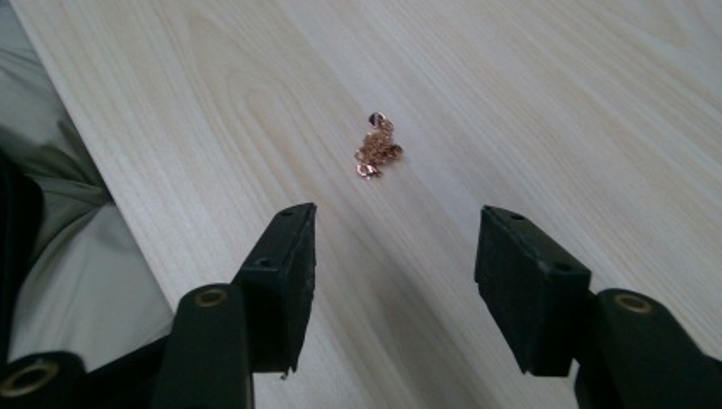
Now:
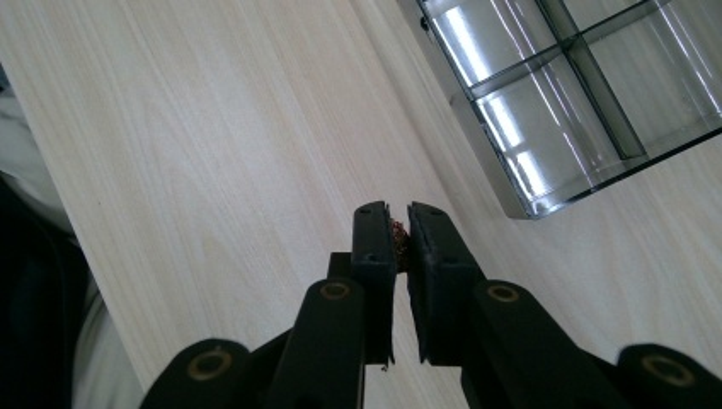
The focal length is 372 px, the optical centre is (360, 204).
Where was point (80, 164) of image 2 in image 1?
out of view
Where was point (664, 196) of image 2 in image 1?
out of view
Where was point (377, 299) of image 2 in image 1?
on the gripper
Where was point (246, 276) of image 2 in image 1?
[244, 49]
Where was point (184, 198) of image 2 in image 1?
out of view
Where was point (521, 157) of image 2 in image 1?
out of view
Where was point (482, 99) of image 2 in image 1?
out of view
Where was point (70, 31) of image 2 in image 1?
out of view
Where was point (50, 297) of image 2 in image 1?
out of view
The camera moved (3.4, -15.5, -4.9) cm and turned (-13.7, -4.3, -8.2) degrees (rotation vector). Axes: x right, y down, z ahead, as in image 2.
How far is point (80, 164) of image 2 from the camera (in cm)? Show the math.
Same point in image 1: out of view, so can't triangulate
Estimated depth ≈ 21.0 cm
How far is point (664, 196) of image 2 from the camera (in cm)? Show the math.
Same point in image 1: out of view, so can't triangulate
Estimated depth ≈ 17.9 cm
